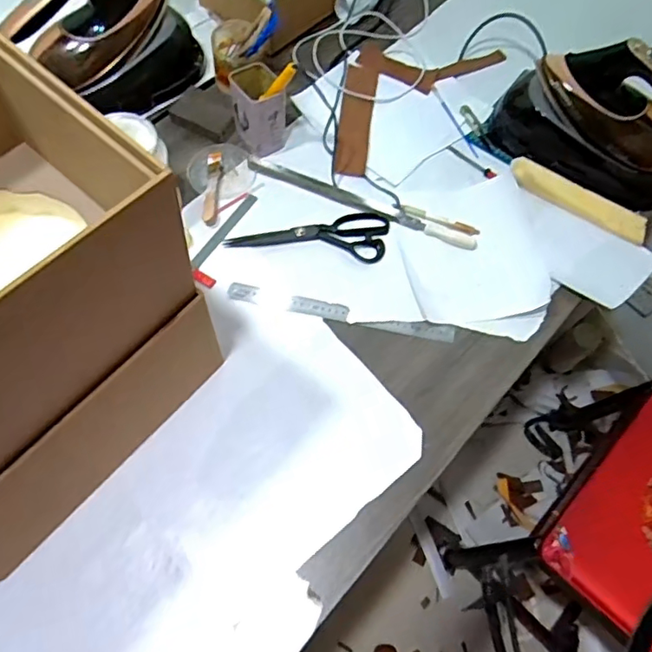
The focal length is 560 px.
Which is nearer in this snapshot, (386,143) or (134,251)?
(134,251)

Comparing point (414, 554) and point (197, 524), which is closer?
point (197, 524)

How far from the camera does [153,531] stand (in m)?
0.64

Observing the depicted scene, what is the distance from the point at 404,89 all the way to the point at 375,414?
54.9 cm

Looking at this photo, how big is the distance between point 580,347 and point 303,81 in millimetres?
889

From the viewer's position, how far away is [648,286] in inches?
44.71

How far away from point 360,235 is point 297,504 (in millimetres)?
384

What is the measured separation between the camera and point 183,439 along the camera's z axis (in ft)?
2.26

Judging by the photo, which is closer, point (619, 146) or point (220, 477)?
point (220, 477)

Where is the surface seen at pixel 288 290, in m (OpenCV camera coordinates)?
(-0.052, -0.049, 0.780)

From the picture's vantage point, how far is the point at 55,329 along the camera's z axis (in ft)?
1.64

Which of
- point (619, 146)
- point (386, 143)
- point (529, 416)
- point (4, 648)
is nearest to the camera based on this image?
point (4, 648)

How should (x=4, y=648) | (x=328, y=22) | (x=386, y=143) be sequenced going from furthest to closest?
(x=328, y=22)
(x=386, y=143)
(x=4, y=648)

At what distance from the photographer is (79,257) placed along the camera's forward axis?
0.48 metres

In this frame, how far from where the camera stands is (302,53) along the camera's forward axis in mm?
945

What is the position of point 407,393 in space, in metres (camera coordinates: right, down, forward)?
(0.106, 0.087, 0.723)

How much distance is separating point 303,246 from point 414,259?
160mm

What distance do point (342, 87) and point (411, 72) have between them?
13.6 centimetres

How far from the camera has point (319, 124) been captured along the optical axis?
889 millimetres

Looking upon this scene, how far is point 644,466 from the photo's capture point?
1.01 metres

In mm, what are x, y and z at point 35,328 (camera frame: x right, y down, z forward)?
(-253, 2, 488)

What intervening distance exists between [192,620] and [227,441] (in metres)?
0.20

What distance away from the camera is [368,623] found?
120.6cm
